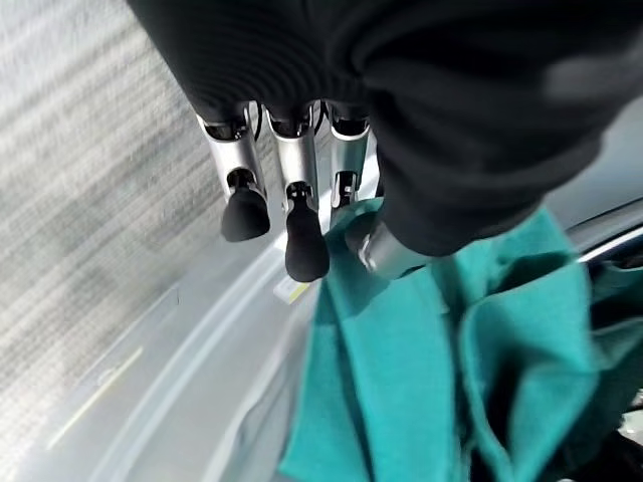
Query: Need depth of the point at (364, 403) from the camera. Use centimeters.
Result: Estimated at 10.5 centimeters.
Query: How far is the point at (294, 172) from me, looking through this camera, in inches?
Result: Maybe 4.7 inches.
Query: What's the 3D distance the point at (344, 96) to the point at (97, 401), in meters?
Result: 0.202 meters or so.
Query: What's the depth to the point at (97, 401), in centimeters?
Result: That's 17.3 centimeters.
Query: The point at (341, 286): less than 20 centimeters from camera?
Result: yes
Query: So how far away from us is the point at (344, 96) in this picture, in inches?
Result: That's 2.5 inches.
